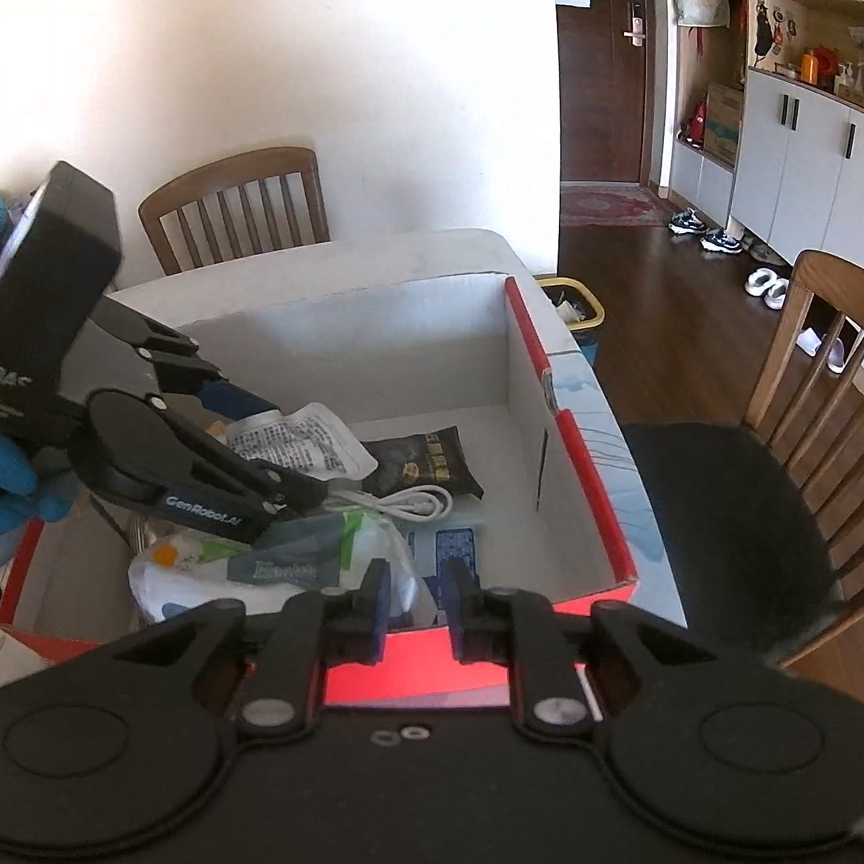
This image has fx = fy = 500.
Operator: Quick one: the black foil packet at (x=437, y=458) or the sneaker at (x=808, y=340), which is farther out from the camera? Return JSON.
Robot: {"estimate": "sneaker"}
